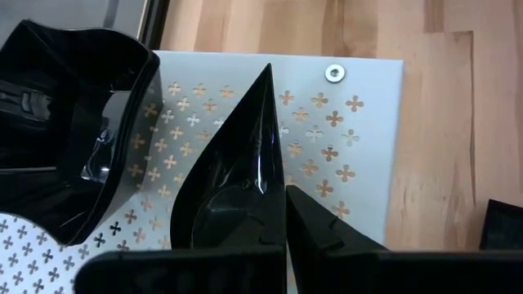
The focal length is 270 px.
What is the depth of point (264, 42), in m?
0.323
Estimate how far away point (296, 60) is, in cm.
13.2
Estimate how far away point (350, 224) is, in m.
0.112
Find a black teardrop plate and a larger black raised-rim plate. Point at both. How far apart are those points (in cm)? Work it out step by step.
Black teardrop plate: pixel (237, 171), depth ≈ 11.7 cm
Larger black raised-rim plate: pixel (78, 124), depth ≈ 15.1 cm
Difference in the image plane ≈ 9.8 cm
Depth difference = 15.1 - 11.7 = 3.4 cm
Straight-line distance = √(difference in the image plane² + depth difference²) = √(9.8² + 3.4²) = 10.4 cm
